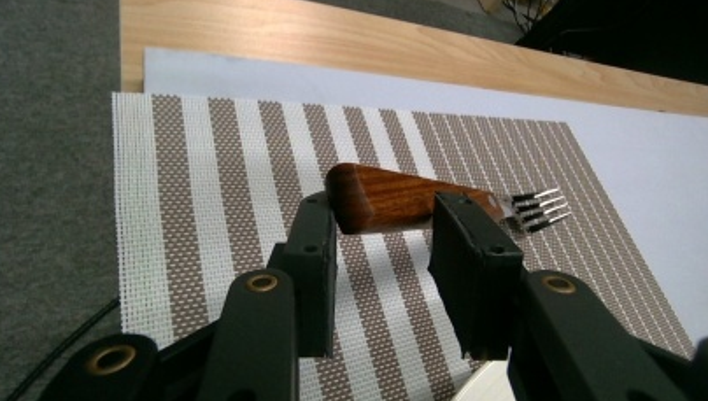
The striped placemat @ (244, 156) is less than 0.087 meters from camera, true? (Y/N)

N

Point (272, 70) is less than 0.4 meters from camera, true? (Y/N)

Y

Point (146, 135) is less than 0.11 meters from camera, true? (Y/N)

N

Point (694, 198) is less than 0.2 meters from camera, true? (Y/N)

N

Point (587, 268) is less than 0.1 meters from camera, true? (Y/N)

N

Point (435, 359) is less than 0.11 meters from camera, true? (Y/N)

N

